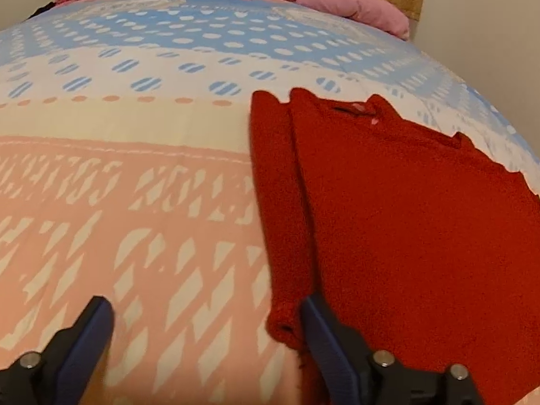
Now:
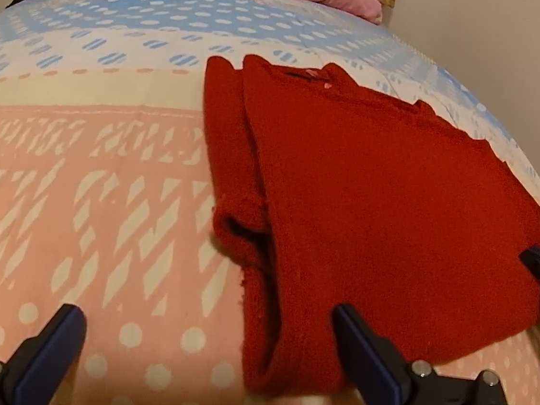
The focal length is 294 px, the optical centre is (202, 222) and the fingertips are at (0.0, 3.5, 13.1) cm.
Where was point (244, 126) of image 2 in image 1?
[296, 177]
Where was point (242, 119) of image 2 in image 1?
[293, 168]
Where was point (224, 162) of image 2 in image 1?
[278, 225]
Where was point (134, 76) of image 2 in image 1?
[172, 107]
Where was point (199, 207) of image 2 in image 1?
[255, 279]
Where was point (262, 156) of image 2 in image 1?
[315, 213]
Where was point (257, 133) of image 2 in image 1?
[308, 184]
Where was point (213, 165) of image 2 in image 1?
[266, 228]
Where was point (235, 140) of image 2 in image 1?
[288, 196]
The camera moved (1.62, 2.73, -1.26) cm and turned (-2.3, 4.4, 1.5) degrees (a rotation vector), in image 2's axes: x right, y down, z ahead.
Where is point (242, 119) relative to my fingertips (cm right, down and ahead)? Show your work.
In image 1: (293, 168)
Lens distortion: too large to triangulate
Estimated depth ≈ 16.9 cm
Right of the camera ≈ 2.4 cm
Down from the camera ≈ -6.3 cm
From the fingertips = (right, down, depth) − fingertips = (2.4, -6.3, 16.9) − (0.0, 3.5, 13.1) = (2.4, -9.8, 3.8) cm
Would closing now pinch that exact spot? no
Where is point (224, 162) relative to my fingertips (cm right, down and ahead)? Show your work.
In image 1: (278, 225)
Lens distortion: small
Without the rotation = (278, 225) rotated by (2.3, -4.4, -1.5) degrees = (254, 212)
Shift in y = 212 − 162 = 50 px
Pixels from centre = 212 − 222 = -10 px
Depth = (focal length × move down − pixels from centre × move ahead) ÷ shift = (294 × 2.73 − (-10) × (-1.26)) ÷ 50 = (802.62 − 12.6) ÷ 50 = 790.02 ÷ 50 = 15.8 cm
Right of the camera = (x − centre x) × depth ÷ focal length = (224 − 202) × 15.8 ÷ 294 = 1.2 cm
Down from the camera = (y − centre y) × depth ÷ focal length = (162 − 222) × 15.8 ÷ 294 = -3.2 cm
From the fingertips = (right, down, depth) − fingertips = (1.2, -3.2, 15.8) − (0.0, 3.5, 13.1) = (1.2, -6.7, 2.7) cm
Would closing now pinch that exact spot? no
